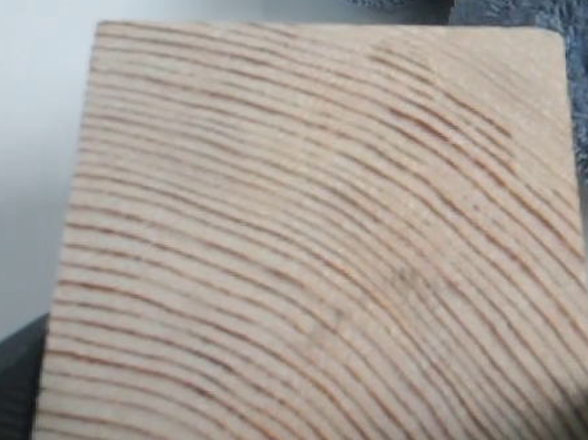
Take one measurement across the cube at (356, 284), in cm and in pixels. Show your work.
True size ≈ 7.2 cm
Endpoints: (57, 284), (586, 284)
Apparent size = 586 - 57 = 529 px
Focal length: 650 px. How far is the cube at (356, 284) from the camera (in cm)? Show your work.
Distance = focal length · true size / apparent size = 650 · 7.2 / 529 = 8.8 cm
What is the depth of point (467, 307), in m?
0.09
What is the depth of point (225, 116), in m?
0.10
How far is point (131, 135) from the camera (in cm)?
9.4
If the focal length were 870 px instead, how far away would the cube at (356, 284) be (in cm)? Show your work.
Distance = focal length · true size / apparent size = 870 · 7.2 / 529 = 11.8 cm
